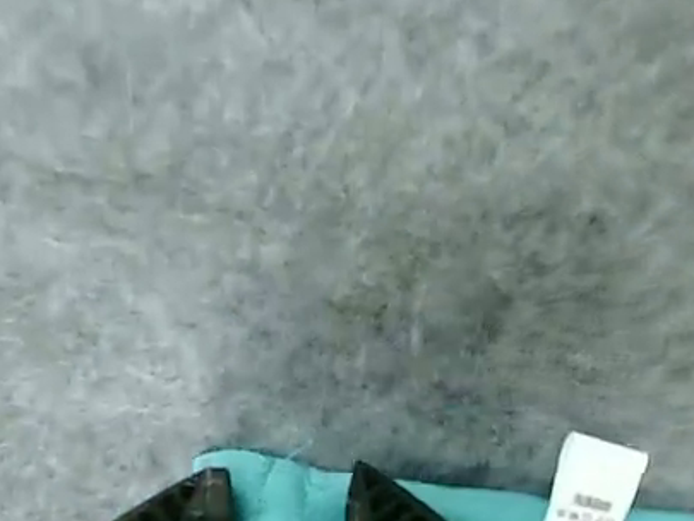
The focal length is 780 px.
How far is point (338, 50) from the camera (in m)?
0.106
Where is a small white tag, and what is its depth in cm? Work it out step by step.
Location: (593, 489)
Edges: (554, 484), (631, 506)
Span in pixels = √((631 − 554)² + (506 − 484)²) = 80 px
Actual span ≈ 1.4 cm
Depth = focal length × actual span ÷ span in pixels = 780 × 1.4 ÷ 80 = 13.7 cm
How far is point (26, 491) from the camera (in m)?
0.138
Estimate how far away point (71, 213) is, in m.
0.116
